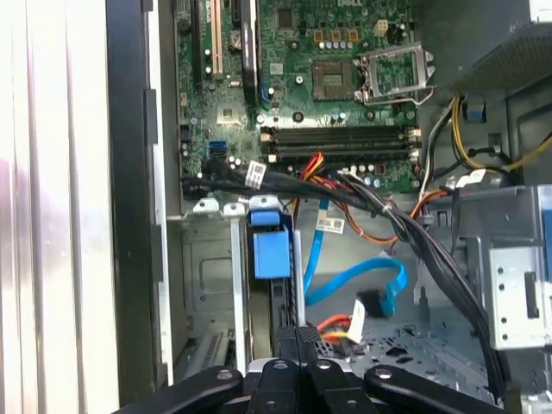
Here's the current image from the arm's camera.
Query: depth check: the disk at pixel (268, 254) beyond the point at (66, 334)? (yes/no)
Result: no
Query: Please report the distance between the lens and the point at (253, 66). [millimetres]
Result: 280 mm
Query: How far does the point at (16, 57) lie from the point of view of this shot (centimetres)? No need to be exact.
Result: 35 cm
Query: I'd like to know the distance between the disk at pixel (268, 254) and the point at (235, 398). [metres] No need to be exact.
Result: 0.11 m
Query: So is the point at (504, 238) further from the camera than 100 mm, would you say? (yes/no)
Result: yes
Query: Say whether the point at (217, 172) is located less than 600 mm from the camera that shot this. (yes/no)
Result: yes
